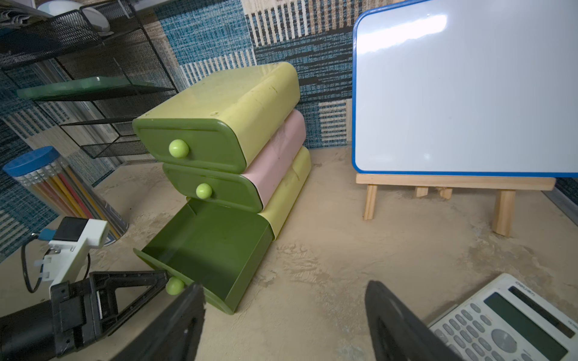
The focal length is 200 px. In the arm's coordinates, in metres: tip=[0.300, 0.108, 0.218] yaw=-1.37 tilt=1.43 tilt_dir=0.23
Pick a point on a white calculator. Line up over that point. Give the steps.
White calculator: pixel (513, 325)
Where the gripper would land: below the image
Offset right in the image: about 0.207 m
Offset up in the image: about 0.047 m
Image right, in the arm's axes = (cos(yaw), sin(yaw)) = (cos(-1.37), sin(-1.37)) = (0.199, -0.980)
Image up, in the arm's axes = (-sin(yaw), cos(yaw)) = (0.980, 0.199)
Move = offset right * image right + offset up * image up = 0.207 * (0.199, -0.980) + 0.047 * (0.980, 0.199) = (0.087, -0.194) m
New position = tip + move = (0.300, 0.108) + (0.087, -0.194) = (0.387, -0.086) m
Length of the move = sqrt(0.087^2 + (-0.194)^2) = 0.213 m
Lined up to begin with (within 0.02 m)? 0.213 >= 0.02, so no
